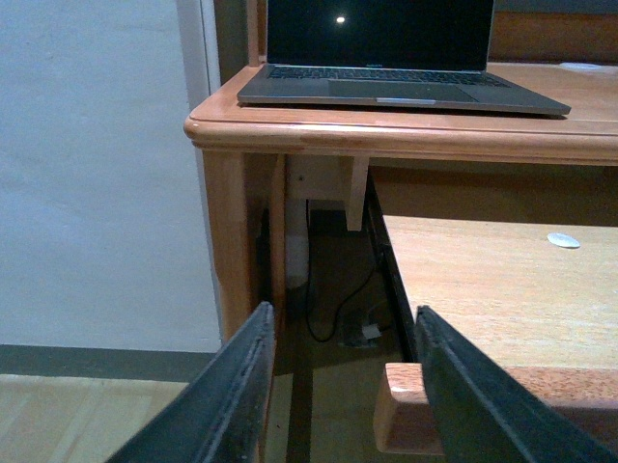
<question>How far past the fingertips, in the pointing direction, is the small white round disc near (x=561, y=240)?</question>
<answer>8.1 in in the pointing direction.</answer>
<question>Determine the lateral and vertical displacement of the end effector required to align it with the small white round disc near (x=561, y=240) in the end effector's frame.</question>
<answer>To center the small white round disc near (x=561, y=240) on the tool axis, the gripper moves 8.2 in right and 3.8 in down.</answer>
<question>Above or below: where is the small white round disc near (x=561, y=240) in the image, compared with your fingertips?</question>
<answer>In the image, the small white round disc near (x=561, y=240) is above the fingertips.</answer>
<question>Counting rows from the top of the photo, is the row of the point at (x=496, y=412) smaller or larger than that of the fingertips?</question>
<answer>The row number is larger for the point at (x=496, y=412).</answer>
